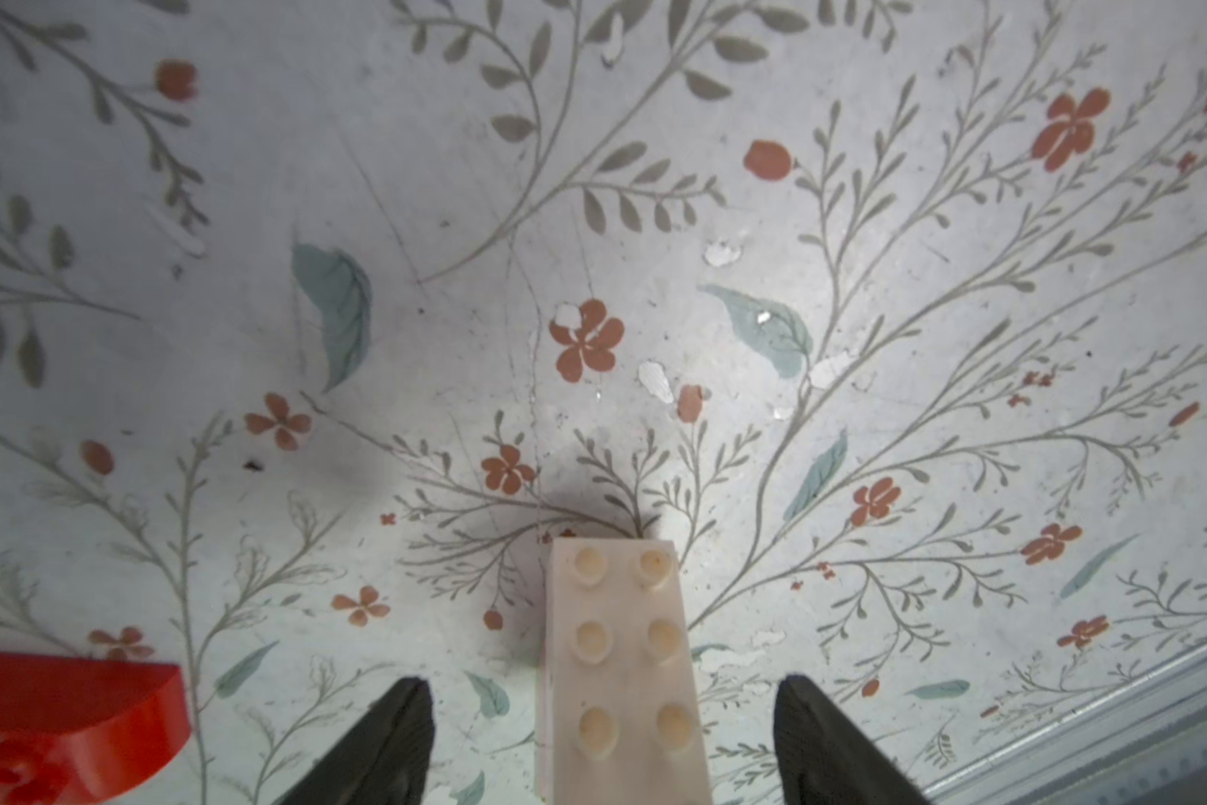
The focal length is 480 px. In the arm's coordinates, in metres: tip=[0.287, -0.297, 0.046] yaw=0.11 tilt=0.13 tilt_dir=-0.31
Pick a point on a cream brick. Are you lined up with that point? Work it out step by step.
Cream brick: pixel (622, 696)
Spot straight below the gripper: (617, 704)
Error right in the picture ≈ 0.001 m
Error up in the picture ≈ -0.002 m
Picture right, in the arm's axes = (cos(yaw), sin(yaw)) = (cos(0.11), sin(0.11)) = (0.994, 0.110)
Picture up, in the arm's axes = (-sin(yaw), cos(yaw)) = (-0.110, 0.994)
Move = error right · picture right + error up · picture up = 0.001 · (0.994, 0.110) + (-0.002) · (-0.110, 0.994) = (0.001, -0.002) m
New position = tip + move = (0.287, -0.297) + (0.001, -0.002) = (0.288, -0.299) m
Length of the move = √(0.001² + (-0.002)²) = 0.002 m
Lined up (within 0.02 m)? 0.002 < 0.02, so yes
